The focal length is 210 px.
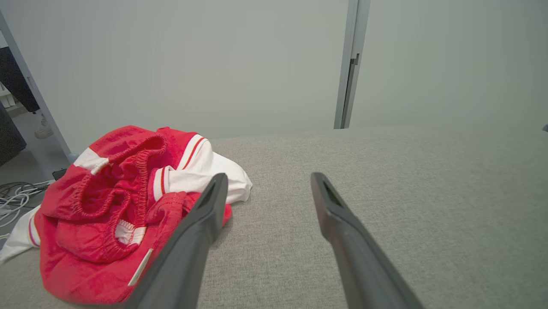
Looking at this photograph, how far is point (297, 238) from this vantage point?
0.741 feet

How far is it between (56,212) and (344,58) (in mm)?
780

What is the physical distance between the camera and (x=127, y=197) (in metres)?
0.230

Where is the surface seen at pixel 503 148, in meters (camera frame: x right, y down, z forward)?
(0.444, -0.030, 0.385)

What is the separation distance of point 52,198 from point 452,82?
1.132m

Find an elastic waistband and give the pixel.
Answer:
[142,172]

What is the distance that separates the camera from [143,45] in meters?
0.599

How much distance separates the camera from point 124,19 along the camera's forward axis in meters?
0.560

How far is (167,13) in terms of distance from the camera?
56.8 cm

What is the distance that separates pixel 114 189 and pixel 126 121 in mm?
595

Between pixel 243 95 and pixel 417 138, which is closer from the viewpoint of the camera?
pixel 417 138

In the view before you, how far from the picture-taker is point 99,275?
0.174 m

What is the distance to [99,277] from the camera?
0.567 feet

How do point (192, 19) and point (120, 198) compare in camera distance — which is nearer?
point (120, 198)

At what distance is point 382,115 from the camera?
817 millimetres

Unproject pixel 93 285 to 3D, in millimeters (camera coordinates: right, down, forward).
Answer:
(-151, 102, 168)

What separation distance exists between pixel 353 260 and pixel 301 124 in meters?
0.750

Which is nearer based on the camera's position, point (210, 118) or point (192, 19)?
point (192, 19)
